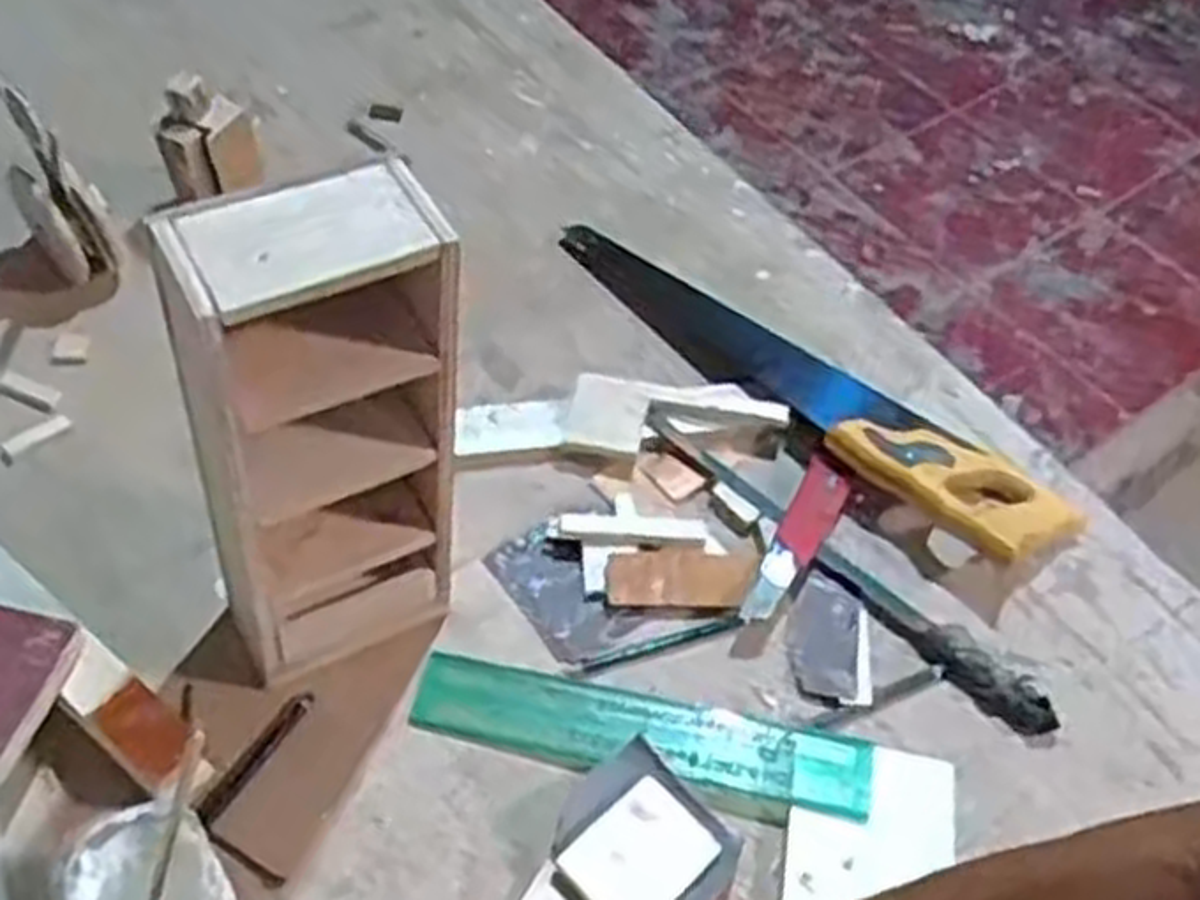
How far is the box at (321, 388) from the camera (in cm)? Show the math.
Edges: (288, 185), (391, 634)
Physical size parallel to the image plane ≈ 22.6 cm
Size in pixels = √((391 − 288)² + (634 − 185)²) = 461 px
Focal length ≈ 1230 px
Depth = focal length × physical size ÷ size in pixels = 1230 × 22.6 ÷ 461 = 60.3 cm
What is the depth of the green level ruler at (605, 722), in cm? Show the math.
Edges: (414, 696), (871, 792)
Physical size parallel to the image plane ≈ 25.7 cm
Size in pixels = √((871 − 414)² + (792 − 696)²) = 467 px
Depth = focal length × physical size ÷ size in pixels = 1230 × 25.7 ÷ 467 = 67.7 cm
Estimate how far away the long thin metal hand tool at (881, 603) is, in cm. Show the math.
Edges: (656, 433), (1057, 725)
Physical size parallel to the image plane ≈ 30.8 cm
Size in pixels = √((1057 − 656)² + (725 − 433)²) = 496 px
Depth = focal length × physical size ÷ size in pixels = 1230 × 30.8 ÷ 496 = 76.4 cm
